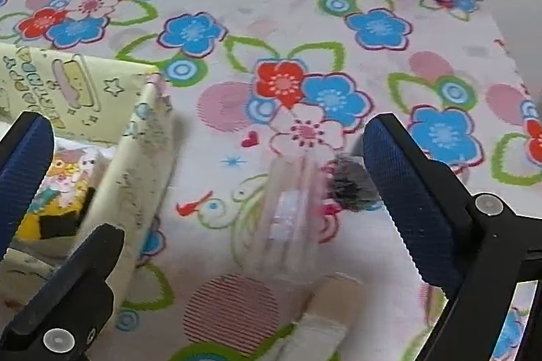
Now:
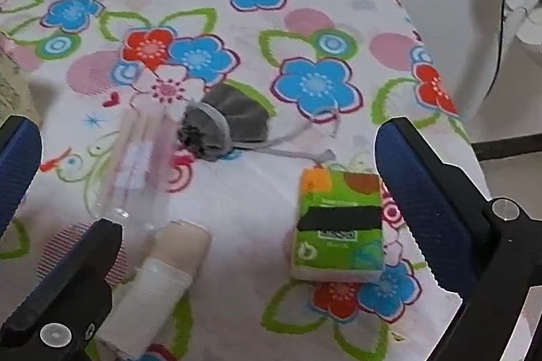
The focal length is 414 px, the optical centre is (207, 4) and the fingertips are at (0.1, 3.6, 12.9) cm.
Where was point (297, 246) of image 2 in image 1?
[432, 296]
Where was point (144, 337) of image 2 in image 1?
out of view
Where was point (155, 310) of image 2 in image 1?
out of view
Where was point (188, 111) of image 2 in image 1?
[343, 163]
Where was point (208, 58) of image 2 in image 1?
[343, 99]
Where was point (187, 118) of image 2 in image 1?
[342, 171]
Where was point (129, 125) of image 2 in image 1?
[281, 173]
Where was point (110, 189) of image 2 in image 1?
[267, 242]
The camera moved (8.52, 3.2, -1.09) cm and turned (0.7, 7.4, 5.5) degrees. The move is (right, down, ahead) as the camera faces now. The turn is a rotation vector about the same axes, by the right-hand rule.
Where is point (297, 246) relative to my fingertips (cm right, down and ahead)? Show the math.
Match in image 1: (432, 296)
Lens distortion: too large to triangulate
Depth: about 19.8 cm
Right of the camera: about 5.0 cm
Down from the camera: about 13.5 cm
From the fingertips = (right, down, depth) - fingertips = (5.0, 13.5, 19.8) - (0.1, 3.6, 12.9) = (4.9, 9.9, 6.9) cm
Between the fingers? no
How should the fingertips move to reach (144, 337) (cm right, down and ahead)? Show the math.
Match in image 1: out of view, so can't triangulate
Depth: about 16.0 cm
Right of the camera: about -3.2 cm
Down from the camera: about 17.2 cm
From the fingertips = (right, down, depth) - fingertips = (-3.2, 17.2, 16.0) - (0.1, 3.6, 12.9) = (-3.3, 13.6, 3.1) cm
Between the fingers? no
